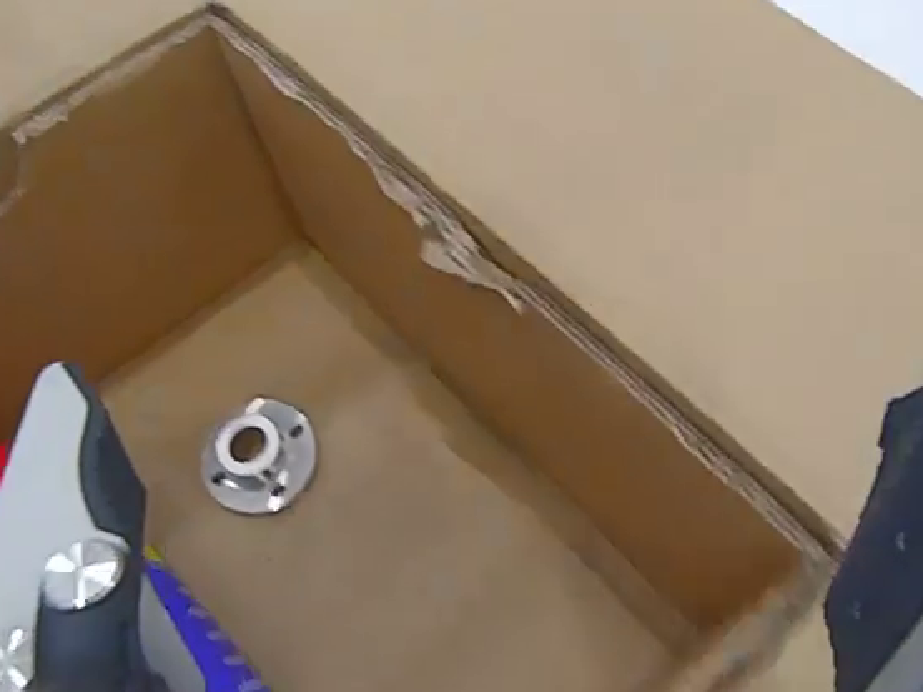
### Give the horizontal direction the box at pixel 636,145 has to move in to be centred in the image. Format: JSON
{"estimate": "left"}

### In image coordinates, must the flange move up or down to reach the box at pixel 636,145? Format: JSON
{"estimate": "up"}

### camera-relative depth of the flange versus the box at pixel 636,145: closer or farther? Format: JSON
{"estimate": "farther"}

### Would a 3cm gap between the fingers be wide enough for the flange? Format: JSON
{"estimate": false}

